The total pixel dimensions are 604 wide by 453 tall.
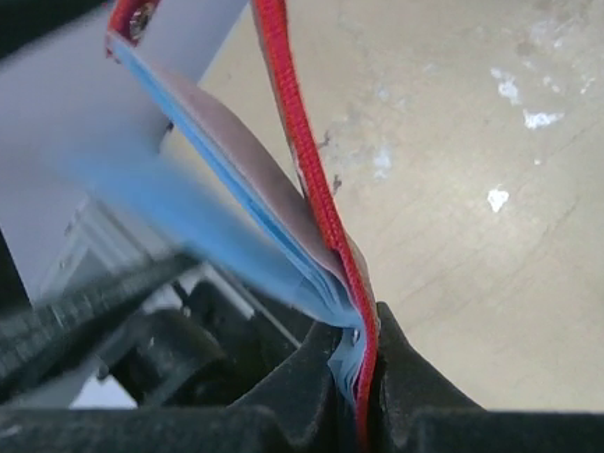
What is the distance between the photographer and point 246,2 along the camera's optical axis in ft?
2.018

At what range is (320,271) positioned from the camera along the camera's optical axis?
0.097 meters

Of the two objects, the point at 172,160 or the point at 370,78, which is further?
the point at 172,160

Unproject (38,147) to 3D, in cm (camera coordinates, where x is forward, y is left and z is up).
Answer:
(58.2, 26.2, 7.9)

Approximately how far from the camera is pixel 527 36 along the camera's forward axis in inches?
17.19

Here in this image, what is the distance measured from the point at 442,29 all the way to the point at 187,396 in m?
0.366

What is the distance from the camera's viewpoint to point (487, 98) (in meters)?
0.447

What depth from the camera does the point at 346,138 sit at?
20.10 inches

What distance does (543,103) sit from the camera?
42.3cm

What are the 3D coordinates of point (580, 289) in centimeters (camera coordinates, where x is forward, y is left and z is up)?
(39.0, -21.0, -4.7)

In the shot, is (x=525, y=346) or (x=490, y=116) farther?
(x=490, y=116)

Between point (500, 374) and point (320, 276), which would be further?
point (500, 374)

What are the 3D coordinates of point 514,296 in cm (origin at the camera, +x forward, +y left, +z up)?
(41.5, -16.7, -5.5)

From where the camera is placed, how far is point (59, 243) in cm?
67.3

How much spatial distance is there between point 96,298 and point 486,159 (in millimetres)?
370

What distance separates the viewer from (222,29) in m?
0.617

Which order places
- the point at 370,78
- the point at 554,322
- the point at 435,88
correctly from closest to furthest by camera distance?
the point at 554,322 < the point at 435,88 < the point at 370,78

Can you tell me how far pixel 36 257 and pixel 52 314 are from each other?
581 mm

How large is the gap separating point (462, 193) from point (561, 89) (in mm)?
111

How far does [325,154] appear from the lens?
0.520 meters

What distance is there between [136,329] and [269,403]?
358 mm

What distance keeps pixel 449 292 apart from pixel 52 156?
0.429 metres

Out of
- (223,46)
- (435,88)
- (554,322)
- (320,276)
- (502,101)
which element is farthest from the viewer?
(223,46)
